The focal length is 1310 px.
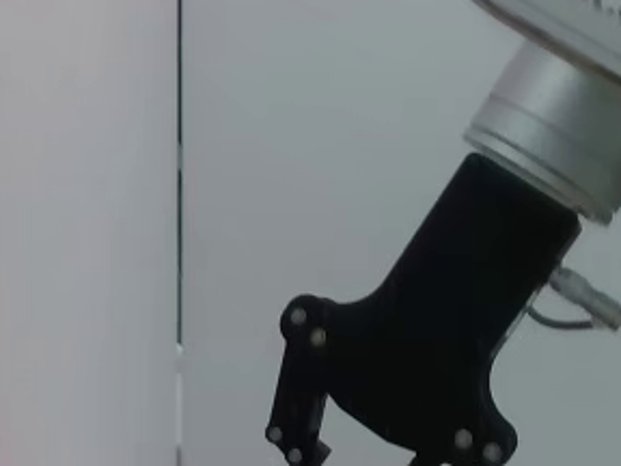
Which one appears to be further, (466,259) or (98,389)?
(98,389)

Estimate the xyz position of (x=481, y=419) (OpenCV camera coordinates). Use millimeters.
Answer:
(55, 60, 422)

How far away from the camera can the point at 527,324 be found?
854mm

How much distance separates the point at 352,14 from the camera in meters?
0.917

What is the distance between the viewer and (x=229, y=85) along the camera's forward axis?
3.084 ft

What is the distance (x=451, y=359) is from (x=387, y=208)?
18.76 inches

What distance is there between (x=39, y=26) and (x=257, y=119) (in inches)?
7.60

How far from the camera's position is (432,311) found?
0.419 metres

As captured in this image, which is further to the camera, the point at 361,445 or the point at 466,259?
the point at 361,445

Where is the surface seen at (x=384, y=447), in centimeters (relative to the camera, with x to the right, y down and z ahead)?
(5.0, 14.4, 87.5)

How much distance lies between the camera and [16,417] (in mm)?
745

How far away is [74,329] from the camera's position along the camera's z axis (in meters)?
0.806

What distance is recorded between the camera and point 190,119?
947 mm

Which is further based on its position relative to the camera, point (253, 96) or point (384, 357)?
point (253, 96)

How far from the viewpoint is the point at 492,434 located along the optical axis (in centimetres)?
42.3

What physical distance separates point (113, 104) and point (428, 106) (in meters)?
0.210

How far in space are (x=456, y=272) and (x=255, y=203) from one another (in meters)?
0.518

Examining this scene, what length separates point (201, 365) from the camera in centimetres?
92.6

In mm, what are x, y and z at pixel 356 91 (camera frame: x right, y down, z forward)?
(31, -97, 909)

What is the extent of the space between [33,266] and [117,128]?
0.138 m

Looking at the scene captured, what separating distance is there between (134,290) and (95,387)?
8.2 centimetres
